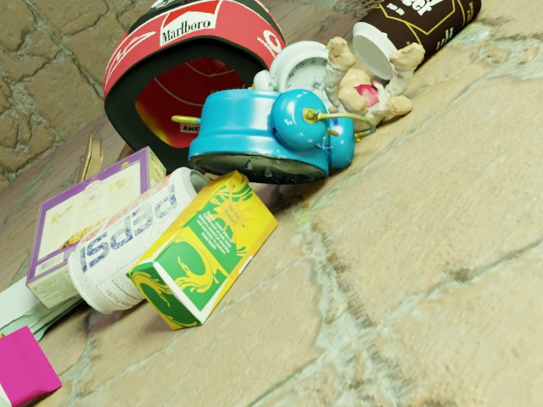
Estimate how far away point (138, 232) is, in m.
0.655
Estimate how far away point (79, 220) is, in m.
0.796
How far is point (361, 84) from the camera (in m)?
0.664
